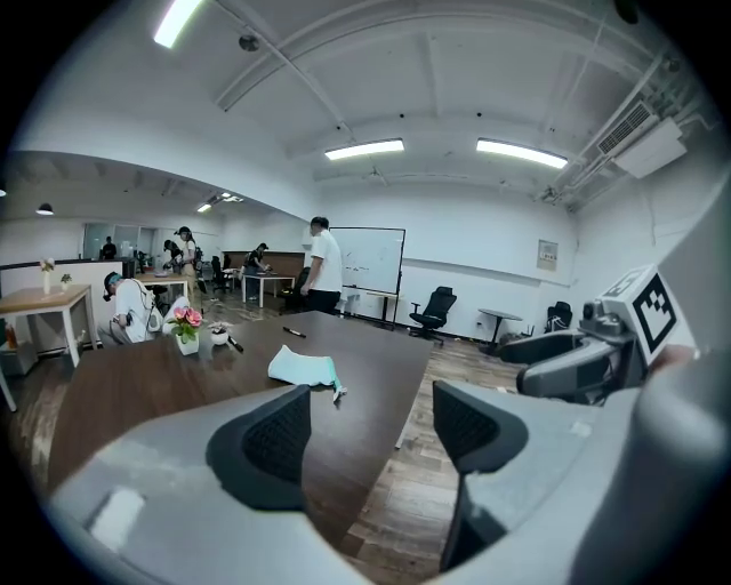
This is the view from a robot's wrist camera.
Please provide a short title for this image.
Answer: Gripper Above a Workroom Table
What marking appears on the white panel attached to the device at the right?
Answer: It bears a black-and-white square pattern resembling a fiducial marker.
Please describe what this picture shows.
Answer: A wide-angle view past a gripper's jaws shows a dark table holding a pale teal item and flowers, in a white-walled room with several people, a whiteboard and office chairs.
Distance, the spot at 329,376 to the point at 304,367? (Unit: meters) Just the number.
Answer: 0.08
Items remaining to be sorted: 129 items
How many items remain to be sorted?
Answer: There are 129 items remaining to be sorted.
